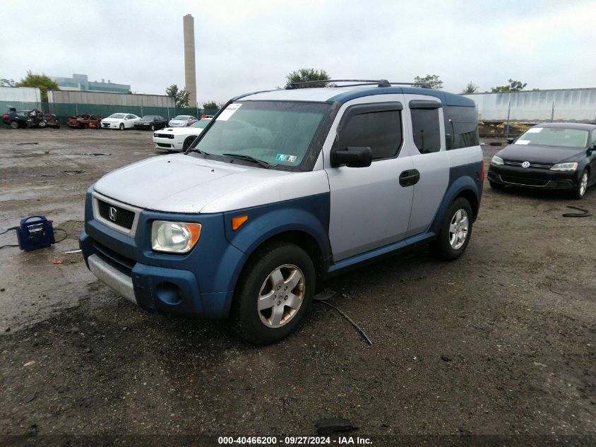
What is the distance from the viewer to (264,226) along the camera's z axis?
10.2ft

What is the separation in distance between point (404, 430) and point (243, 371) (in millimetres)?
1130

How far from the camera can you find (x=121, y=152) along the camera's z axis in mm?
17131

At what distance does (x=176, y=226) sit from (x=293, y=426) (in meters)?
1.44

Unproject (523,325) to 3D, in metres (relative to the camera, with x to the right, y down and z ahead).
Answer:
(1.94, 0.88, 3.82)

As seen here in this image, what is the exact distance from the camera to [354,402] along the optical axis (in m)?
2.80

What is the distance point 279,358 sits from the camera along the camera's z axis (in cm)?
326

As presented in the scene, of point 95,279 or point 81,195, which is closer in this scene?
point 95,279

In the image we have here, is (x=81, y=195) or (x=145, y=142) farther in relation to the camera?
(x=145, y=142)

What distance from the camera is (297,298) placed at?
349 centimetres

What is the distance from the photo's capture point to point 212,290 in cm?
295

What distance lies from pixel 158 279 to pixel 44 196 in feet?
22.7

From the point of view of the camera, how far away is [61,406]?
269cm

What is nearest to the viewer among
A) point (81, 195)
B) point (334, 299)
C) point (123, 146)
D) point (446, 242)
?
point (334, 299)

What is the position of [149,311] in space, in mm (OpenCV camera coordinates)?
(-1018, 600, 3050)

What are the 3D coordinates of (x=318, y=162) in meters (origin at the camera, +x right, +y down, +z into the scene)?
(0.16, -0.49, 3.53)

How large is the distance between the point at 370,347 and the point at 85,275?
3.11 metres

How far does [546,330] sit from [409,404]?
170cm

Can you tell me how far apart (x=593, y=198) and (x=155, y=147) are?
1545 cm

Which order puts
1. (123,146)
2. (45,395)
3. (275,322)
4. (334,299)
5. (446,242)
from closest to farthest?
(45,395)
(275,322)
(334,299)
(446,242)
(123,146)

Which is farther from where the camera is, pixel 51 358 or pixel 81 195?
pixel 81 195

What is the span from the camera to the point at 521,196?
9.61m

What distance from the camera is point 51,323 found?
144 inches
